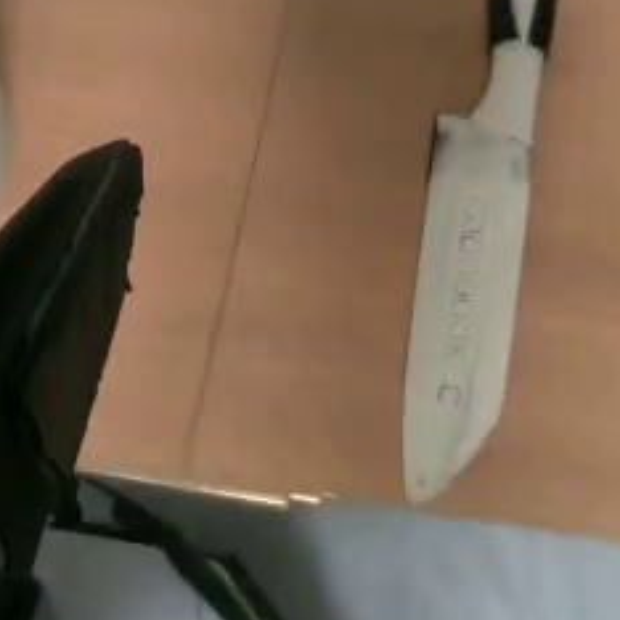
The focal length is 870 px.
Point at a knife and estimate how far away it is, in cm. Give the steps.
Position in the image: (483, 141)
Edge pixels: (429, 195), (529, 208)
Apparent size = √((529 − 429)² + (208 − 195)²) = 101 px
True size ≈ 4.2 cm
Depth = focal length × true size ÷ apparent size = 870 × 4.2 ÷ 101 = 36.2 cm
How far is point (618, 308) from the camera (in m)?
0.366
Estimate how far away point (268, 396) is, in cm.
35.2
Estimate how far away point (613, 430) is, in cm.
35.4
